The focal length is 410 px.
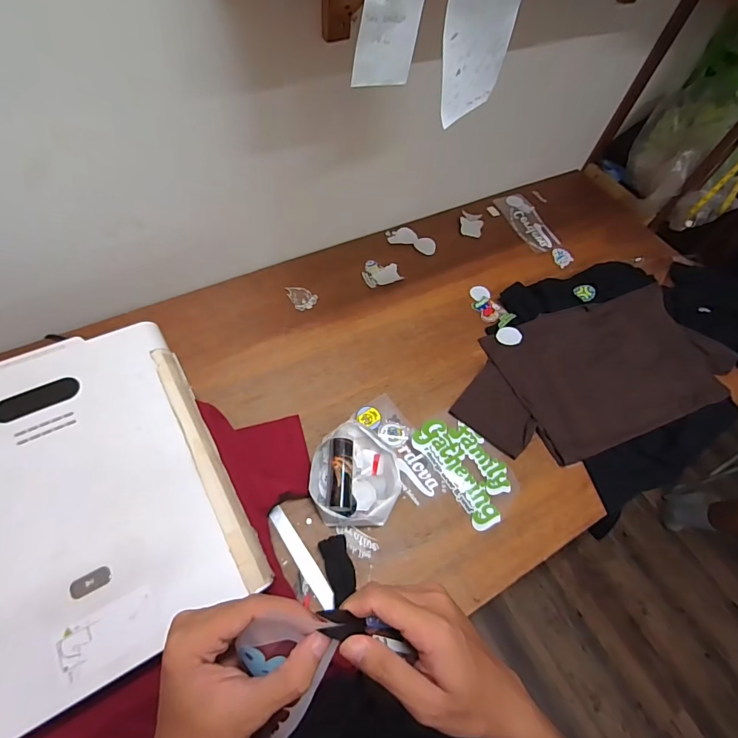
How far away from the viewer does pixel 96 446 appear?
1.961 ft

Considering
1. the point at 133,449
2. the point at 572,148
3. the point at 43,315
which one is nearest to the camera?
the point at 133,449

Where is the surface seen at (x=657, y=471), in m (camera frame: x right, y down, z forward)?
(0.641, 0.231, 0.925)

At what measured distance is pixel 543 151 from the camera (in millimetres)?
1348

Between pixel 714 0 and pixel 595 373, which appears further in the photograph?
pixel 714 0

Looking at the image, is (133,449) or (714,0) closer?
(133,449)

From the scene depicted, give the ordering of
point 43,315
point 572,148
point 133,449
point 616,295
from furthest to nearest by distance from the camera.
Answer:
point 572,148, point 616,295, point 43,315, point 133,449

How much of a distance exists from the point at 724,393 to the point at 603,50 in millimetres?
985

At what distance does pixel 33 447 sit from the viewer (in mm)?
582

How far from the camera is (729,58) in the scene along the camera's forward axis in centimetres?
132.9

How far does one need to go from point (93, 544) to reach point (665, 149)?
5.690 ft

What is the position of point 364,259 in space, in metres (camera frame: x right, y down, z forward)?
(-0.014, -0.296, 1.130)

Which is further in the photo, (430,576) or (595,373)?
(595,373)

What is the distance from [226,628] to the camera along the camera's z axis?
0.736ft

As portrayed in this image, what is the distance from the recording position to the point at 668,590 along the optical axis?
152.1cm

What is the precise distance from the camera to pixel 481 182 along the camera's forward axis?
128.3 cm

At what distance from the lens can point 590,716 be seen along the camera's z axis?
1319 millimetres

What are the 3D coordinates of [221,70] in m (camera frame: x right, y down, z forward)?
(-0.264, -0.529, 0.747)

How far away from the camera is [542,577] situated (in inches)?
59.13

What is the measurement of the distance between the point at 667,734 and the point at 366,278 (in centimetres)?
179.9

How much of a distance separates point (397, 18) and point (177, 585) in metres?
0.732

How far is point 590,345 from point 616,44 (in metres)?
0.873

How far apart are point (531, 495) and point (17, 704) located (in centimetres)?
85.6
